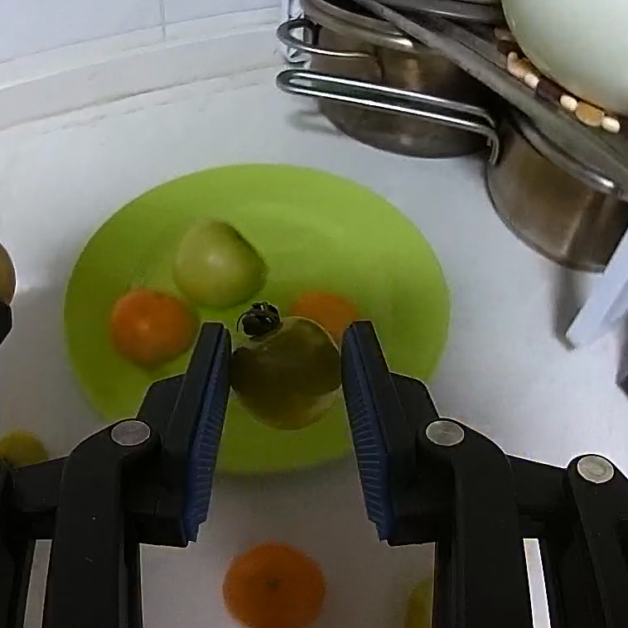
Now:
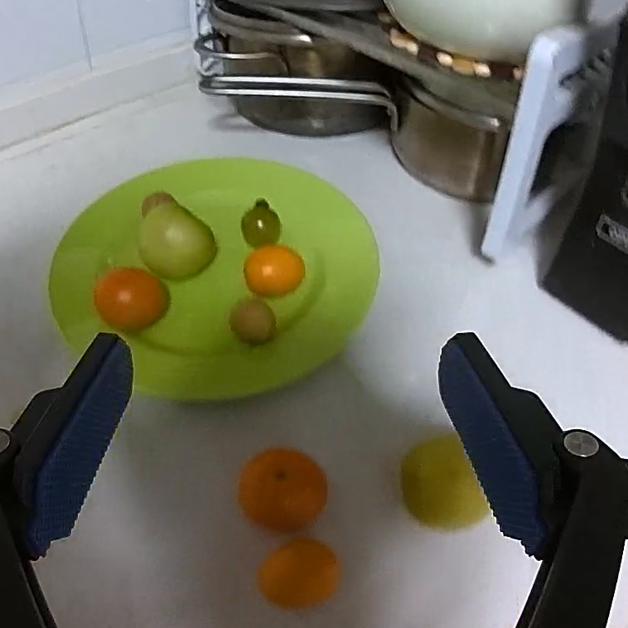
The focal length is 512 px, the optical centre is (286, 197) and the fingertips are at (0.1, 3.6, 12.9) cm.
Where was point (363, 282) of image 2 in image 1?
[423, 347]
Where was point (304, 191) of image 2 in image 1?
[376, 223]
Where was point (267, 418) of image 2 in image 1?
[276, 505]
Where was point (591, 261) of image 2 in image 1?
out of view
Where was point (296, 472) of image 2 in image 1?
[293, 577]
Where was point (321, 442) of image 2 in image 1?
[330, 548]
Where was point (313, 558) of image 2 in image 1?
out of view
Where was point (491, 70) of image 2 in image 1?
[620, 127]
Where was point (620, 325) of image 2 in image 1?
out of view
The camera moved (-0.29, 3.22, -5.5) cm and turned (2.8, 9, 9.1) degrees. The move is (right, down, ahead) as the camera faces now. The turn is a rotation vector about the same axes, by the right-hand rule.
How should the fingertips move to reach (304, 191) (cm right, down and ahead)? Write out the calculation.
In image 1: (376, 223)
Lens distortion: small
Corrected for the turn = (376, 223) rotated by (-2.8, -9, -9.1) degrees = (300, 239)
Shift in y = 239 - 191 = 48 px
Pixels from centre = 239 - 197 = 42 px
Depth = (focal length * move down - pixels from centre * move ahead) / shift = (512 * 3.22 - 42 * (-5.5)) / 48 = (1648.64 - (-231)) / 48 = 1879.64 / 48 = 39.2 cm
Right of the camera = (x - centre x) * depth / focal length = (304 - 286) * 39.2 / 512 = 1.4 cm
Down from the camera = (y - centre y) * depth / focal length = (191 - 197) * 39.2 / 512 = -0.5 cm
Offset = (right, down, depth) - fingertips = (1.4, -0.5, 39.2) - (0.1, 3.6, 12.9) = (1.3, -4.1, 26.3) cm
Would the fingertips close on that exact spot? no
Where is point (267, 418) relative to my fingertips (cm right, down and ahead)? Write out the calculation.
In image 1: (276, 505)
Lens distortion: too large to triangulate
Estimated depth ~ 25.7 cm
Right of the camera ~ -1.0 cm
Down from the camera ~ 11.9 cm
Offset = (right, down, depth) - fingertips = (-1.0, 11.9, 25.7) - (0.1, 3.6, 12.9) = (-1.1, 8.3, 12.8) cm
Would the fingertips close on that exact spot? no
